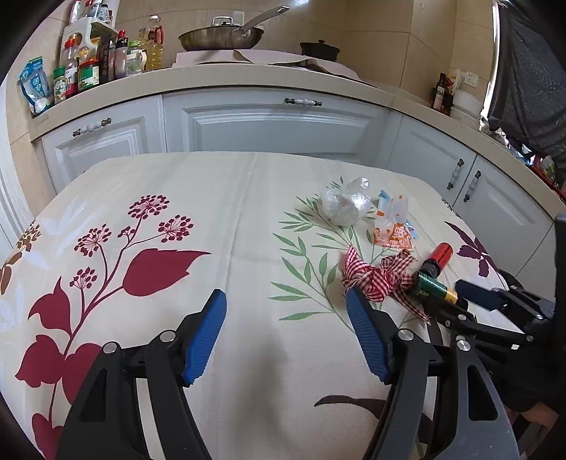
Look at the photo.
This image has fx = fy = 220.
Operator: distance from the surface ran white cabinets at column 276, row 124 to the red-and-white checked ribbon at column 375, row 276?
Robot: 56.8 cm
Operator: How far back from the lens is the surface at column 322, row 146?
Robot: 70.3 cm
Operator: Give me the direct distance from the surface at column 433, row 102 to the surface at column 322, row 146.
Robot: 70.0 cm
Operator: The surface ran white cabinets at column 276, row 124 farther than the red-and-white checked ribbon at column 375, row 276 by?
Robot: 42.4 cm
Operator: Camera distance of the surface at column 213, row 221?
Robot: 22.1 cm
